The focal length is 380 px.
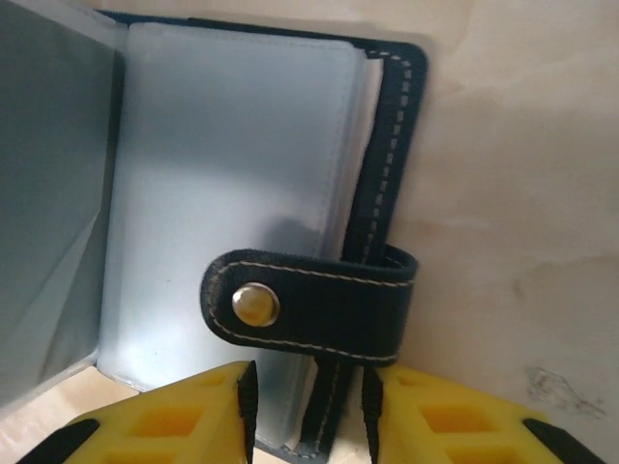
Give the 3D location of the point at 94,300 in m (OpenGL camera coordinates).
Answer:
(-0.061, -0.018, -0.106)

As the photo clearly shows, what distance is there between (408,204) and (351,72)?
0.101 ft

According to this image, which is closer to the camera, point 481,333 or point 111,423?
point 111,423

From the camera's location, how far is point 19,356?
0.09 m

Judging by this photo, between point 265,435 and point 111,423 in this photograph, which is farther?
point 265,435

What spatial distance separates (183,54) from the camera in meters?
0.09

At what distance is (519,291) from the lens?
0.08 meters

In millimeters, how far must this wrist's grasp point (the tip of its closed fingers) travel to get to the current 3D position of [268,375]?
11

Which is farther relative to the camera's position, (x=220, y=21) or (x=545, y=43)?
(x=220, y=21)

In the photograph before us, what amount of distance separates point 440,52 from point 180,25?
65 millimetres

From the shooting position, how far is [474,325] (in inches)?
3.32

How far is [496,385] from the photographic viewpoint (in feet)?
0.28

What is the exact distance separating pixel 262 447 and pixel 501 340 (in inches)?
2.69

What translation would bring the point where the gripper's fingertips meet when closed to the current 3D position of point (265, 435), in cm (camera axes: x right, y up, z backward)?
(-1.2, -1.6, -0.5)

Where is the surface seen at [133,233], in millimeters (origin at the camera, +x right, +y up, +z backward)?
(-47, 1, -100)

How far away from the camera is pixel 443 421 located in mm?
71

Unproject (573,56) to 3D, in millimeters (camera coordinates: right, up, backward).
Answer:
(51, 35, -73)

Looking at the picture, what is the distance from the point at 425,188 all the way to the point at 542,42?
0.117 feet

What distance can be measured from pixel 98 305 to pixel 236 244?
0.05 m

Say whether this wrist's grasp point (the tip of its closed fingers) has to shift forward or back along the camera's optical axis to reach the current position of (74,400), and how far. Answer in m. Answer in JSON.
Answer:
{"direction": "forward", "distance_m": 0.035}

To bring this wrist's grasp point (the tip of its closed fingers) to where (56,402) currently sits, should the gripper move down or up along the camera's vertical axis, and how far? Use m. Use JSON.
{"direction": "down", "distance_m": 0.023}

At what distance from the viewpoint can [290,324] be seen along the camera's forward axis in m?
0.08

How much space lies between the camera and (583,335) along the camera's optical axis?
0.255 feet

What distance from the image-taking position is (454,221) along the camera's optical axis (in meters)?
0.08
